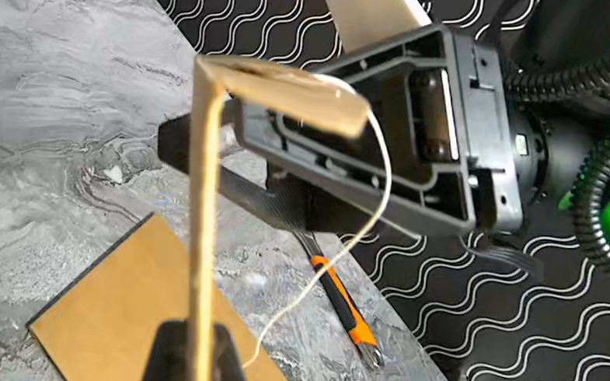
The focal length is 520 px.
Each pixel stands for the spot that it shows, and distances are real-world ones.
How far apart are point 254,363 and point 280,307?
8.3 cm

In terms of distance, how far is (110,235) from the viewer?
1.467 feet

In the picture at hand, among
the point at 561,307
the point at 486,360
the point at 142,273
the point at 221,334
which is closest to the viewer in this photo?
the point at 221,334

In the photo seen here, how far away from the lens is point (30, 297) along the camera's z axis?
362mm

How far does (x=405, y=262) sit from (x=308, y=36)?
31.7 centimetres

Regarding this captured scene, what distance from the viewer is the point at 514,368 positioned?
0.758 metres

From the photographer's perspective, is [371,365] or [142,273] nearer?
[142,273]

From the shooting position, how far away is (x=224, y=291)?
522 mm

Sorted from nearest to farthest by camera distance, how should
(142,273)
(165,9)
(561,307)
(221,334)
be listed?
(221,334), (142,273), (561,307), (165,9)

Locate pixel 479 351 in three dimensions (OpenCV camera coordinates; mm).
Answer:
(206, 175, 769)

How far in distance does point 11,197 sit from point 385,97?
31.2cm

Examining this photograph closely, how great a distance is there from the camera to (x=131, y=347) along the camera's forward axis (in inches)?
16.03

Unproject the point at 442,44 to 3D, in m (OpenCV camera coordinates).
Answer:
(0.053, -0.055, 0.215)

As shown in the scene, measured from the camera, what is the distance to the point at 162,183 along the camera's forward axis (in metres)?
0.536

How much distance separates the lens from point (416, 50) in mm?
221

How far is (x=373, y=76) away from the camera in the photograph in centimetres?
22.0

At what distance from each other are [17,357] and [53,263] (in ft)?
0.232

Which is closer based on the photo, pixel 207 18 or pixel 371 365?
pixel 371 365

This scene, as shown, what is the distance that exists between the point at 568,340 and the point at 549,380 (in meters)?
0.053

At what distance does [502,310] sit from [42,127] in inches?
23.03

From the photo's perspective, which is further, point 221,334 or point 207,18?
point 207,18

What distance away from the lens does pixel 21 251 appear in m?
0.372

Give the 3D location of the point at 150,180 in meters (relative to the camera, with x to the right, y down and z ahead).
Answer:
(-0.159, -0.010, 0.524)
